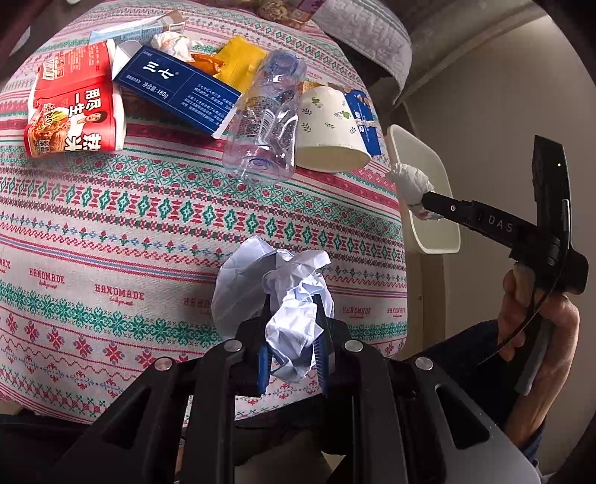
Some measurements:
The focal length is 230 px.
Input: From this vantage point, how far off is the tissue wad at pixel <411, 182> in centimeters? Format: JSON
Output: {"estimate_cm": 19.5}
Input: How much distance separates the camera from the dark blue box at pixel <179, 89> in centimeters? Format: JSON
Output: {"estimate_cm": 12.0}
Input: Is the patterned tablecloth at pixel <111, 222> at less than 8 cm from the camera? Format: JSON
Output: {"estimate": false}
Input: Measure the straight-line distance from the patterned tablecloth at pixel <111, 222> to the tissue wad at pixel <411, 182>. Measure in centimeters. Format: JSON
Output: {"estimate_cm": 26.2}
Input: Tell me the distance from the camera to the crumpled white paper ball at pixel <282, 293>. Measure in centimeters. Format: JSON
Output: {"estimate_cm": 9.1}
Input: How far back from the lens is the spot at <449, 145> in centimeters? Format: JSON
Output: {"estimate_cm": 63.0}
